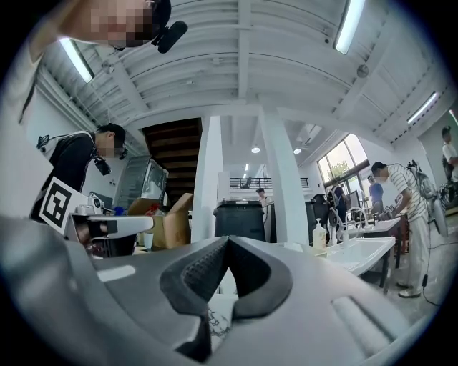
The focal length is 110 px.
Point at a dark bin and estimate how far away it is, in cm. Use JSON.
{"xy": [240, 217], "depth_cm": 112.2}
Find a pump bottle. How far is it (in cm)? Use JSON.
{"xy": [319, 236], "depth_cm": 64.0}
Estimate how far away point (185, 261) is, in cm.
5.9
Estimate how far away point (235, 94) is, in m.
1.420
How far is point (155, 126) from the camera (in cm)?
184.3
